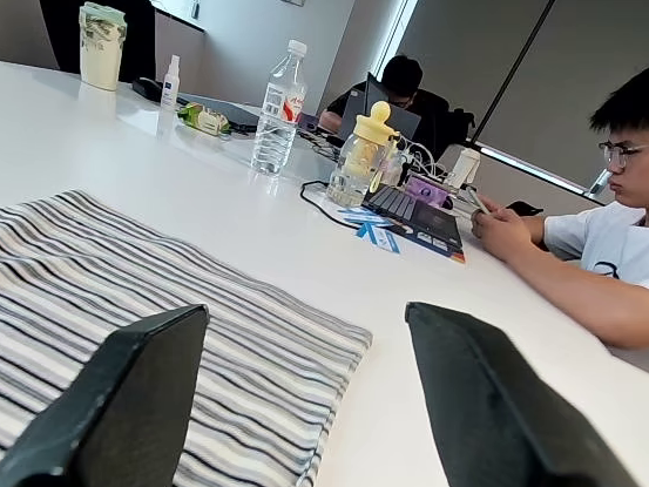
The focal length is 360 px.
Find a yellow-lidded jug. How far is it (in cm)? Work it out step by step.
Position in the image: (363, 156)
Edge pixels: (345, 144), (380, 163)
Size in pixels = √((380 − 345)² + (163 − 144)²) = 40 px
Real size ≈ 7.7 cm
Distance = focal length × real size / size in pixels = 360 × 7.7 / 40 = 69.3 cm
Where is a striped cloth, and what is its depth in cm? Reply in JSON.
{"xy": [67, 299], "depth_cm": 24.4}
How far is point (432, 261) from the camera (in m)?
0.62
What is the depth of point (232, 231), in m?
0.43
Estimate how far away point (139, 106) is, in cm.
77.3
